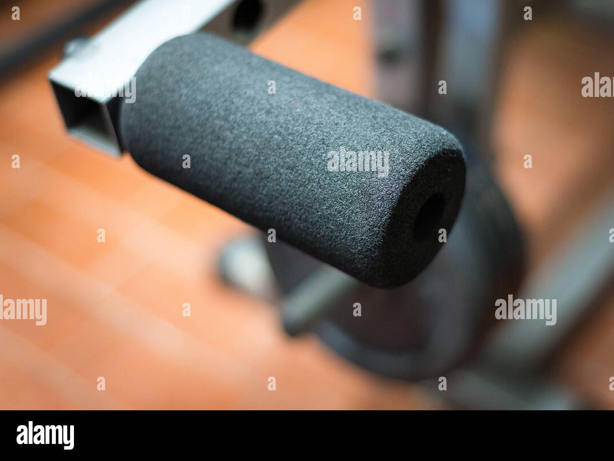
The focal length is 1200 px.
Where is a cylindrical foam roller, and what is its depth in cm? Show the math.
Position in the image: (297, 158)
Endpoints: (137, 84), (451, 226)
Apparent size = sqrt((451 - 137)^2 + (226 - 84)^2) = 345 px
Actual size ≈ 16.5 cm
Distance from the camera = focal length * actual size / apparent size = 1200 * 16.5 / 345 = 57.4 cm
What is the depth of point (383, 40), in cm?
83.4
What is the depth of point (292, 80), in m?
0.58
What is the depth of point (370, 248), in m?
0.56
